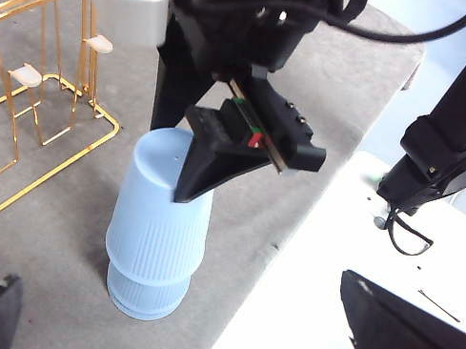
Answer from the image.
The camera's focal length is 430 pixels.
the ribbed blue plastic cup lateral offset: Left: 2.1 centimeters.
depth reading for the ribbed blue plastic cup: 31.7 centimeters.
